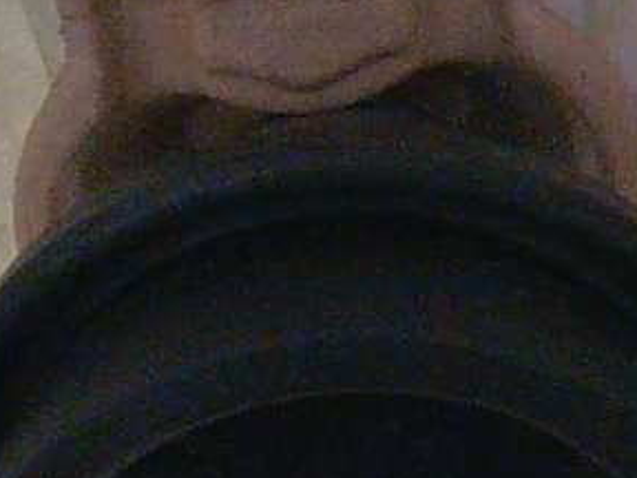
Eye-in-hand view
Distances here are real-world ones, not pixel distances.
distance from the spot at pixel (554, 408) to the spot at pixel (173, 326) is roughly 32mm
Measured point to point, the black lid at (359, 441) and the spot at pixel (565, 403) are 17mm apart.
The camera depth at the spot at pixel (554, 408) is 67mm.
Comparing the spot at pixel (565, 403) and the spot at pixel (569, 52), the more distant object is the spot at pixel (569, 52).
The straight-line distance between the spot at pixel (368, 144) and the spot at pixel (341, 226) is 8mm.
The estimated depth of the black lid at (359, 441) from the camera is 71mm.
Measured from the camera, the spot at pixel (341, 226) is 80mm away.
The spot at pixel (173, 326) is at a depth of 74mm.
